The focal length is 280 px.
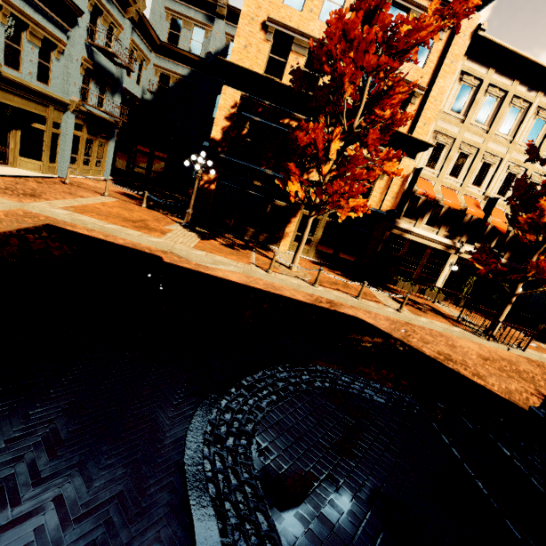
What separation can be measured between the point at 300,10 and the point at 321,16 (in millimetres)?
1065

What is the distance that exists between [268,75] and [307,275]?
1029 centimetres

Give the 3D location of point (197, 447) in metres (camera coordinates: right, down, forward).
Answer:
(-0.92, 2.14, 3.45)

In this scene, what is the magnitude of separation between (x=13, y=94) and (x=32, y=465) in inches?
618

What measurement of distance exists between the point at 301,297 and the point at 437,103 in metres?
13.3

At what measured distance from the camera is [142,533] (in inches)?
100

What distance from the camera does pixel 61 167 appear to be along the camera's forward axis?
1604cm

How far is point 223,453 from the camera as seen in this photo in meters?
3.49

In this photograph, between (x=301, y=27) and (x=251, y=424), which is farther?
(x=301, y=27)

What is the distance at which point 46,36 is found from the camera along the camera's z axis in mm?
12761

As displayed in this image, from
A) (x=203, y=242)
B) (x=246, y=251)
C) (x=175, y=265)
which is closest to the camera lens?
(x=175, y=265)

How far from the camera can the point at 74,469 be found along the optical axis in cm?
285

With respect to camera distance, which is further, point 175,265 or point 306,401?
point 175,265

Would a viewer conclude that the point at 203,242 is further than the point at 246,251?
No

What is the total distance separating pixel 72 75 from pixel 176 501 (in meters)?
19.7

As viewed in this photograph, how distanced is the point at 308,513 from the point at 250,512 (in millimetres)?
669

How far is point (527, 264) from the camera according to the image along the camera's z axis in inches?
463

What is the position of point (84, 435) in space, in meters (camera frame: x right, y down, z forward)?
(-2.15, 1.85, 3.20)

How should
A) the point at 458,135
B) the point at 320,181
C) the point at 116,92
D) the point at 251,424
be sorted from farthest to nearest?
the point at 116,92 → the point at 458,135 → the point at 320,181 → the point at 251,424

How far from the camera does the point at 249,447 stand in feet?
12.1

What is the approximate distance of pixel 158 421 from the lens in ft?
12.1

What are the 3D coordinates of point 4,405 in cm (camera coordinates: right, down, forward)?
(-308, 152, 323)

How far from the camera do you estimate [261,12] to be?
13486 mm
